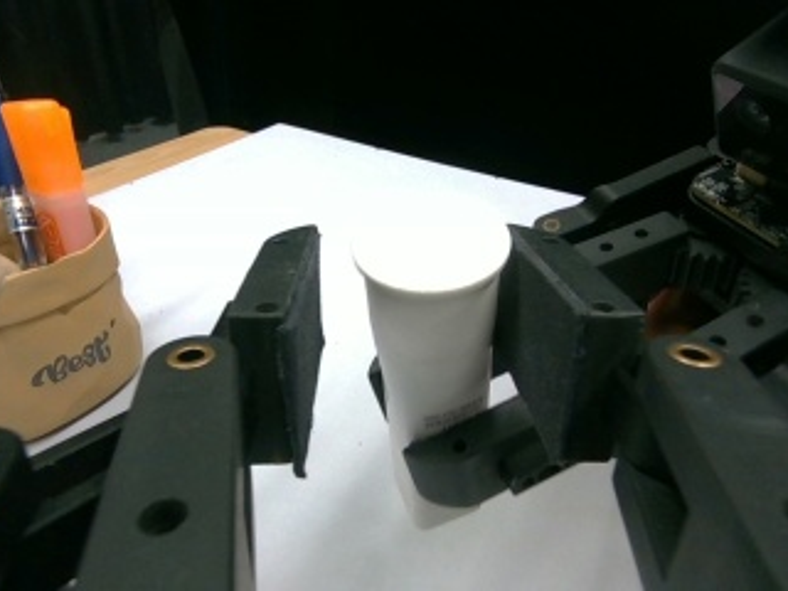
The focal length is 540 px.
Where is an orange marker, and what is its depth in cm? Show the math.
Pixel: (35, 116)
Opposite edges: (26, 182), (80, 165)
Size in the image = √((80 − 26)² + (182 − 165)²) = 57 px
Real size ≈ 2.2 cm
Distance from the camera = focal length × real size ÷ size in the image = 540 × 2.2 ÷ 57 = 20.8 cm
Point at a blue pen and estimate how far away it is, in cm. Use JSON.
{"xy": [18, 208], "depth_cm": 22.9}
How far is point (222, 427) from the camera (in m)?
0.06
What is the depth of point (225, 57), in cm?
125.4
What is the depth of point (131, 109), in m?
2.34
